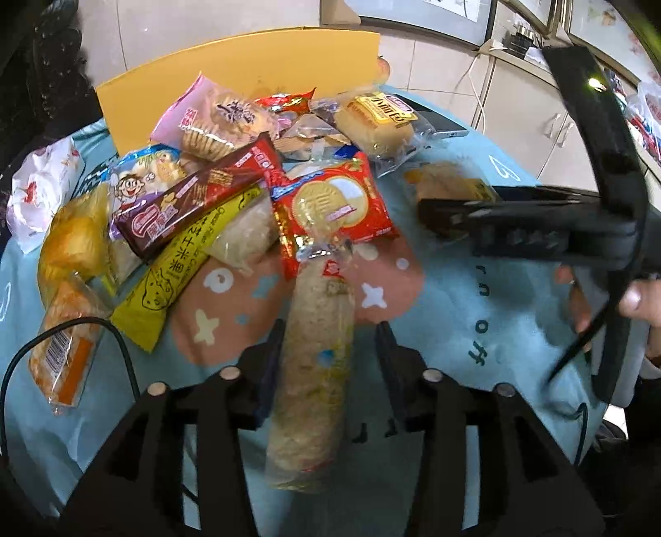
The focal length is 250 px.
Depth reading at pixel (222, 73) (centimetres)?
around 18.4 centimetres
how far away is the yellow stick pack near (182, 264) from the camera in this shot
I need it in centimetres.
around 13.2 centimetres
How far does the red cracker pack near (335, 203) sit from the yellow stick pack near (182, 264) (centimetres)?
around 9.6 centimetres
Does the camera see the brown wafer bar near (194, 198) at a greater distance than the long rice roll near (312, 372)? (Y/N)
Y
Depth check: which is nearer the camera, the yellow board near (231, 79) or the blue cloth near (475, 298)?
the blue cloth
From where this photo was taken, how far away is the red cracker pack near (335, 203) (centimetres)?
around 13.8 centimetres
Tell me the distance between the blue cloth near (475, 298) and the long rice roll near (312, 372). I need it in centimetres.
around 11.2 centimetres
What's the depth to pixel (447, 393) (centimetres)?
around 6.4 centimetres
